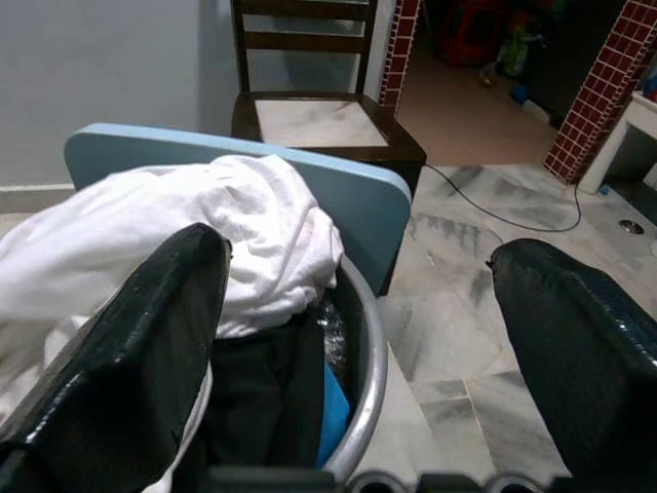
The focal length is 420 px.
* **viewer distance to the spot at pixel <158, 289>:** 67mm
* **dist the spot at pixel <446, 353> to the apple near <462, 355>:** No apple visible
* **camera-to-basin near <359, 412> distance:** 283mm
